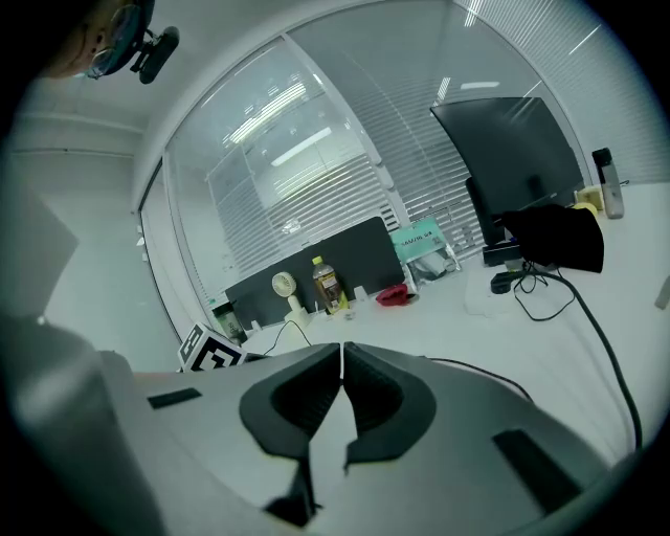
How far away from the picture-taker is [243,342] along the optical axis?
0.60 meters

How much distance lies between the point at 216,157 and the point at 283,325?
99.5cm

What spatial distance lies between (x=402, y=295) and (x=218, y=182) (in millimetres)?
1043

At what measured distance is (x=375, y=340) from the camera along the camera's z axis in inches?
12.07

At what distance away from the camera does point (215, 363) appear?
0.509 ft

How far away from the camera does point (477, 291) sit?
23.8 cm

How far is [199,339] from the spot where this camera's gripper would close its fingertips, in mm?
179

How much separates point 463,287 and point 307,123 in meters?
0.81

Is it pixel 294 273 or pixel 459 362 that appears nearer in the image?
pixel 459 362

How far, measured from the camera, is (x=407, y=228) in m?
0.48

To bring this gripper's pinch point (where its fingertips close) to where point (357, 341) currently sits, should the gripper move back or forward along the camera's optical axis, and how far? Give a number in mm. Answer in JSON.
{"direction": "forward", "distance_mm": 223}

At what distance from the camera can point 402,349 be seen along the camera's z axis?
0.811 feet

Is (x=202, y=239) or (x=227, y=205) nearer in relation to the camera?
(x=227, y=205)

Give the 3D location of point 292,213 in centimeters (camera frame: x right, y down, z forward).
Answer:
(-18.5, -21.7, 61.4)

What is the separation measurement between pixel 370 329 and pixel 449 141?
2.238 ft

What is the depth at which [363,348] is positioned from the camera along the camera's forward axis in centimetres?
9.0

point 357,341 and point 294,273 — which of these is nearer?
point 357,341

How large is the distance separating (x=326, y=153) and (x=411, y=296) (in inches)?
23.21

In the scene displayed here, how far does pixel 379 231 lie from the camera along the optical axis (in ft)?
1.59

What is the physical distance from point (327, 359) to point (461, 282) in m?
0.42

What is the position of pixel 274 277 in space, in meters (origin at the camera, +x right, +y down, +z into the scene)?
(-0.227, 0.043, 0.546)

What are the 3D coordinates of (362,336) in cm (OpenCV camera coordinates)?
(5.6, 16.1, 34.1)

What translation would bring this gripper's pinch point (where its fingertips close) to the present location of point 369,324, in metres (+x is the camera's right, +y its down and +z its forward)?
(0.085, 0.093, 0.276)

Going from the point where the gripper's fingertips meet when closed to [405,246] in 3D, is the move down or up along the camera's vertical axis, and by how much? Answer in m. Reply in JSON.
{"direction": "up", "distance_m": 0.115}

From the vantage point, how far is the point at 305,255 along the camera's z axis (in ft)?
1.82

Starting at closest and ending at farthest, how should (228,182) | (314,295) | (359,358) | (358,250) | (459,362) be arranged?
(359,358)
(459,362)
(358,250)
(314,295)
(228,182)

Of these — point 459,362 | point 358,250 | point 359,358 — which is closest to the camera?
point 359,358
